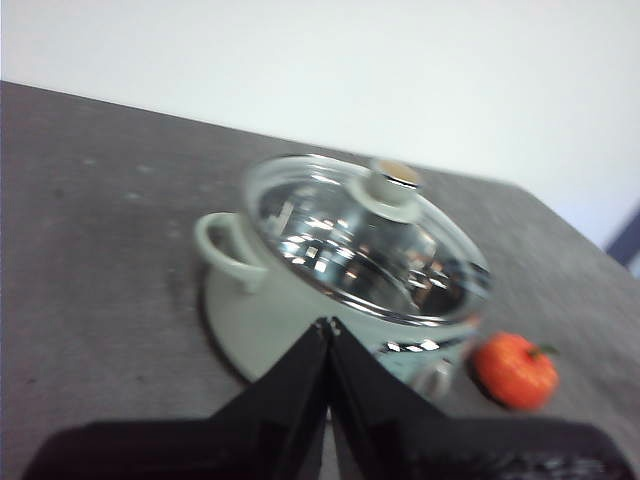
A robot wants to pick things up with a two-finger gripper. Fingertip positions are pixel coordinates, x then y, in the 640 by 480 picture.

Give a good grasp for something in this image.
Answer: [[480, 341], [548, 405]]

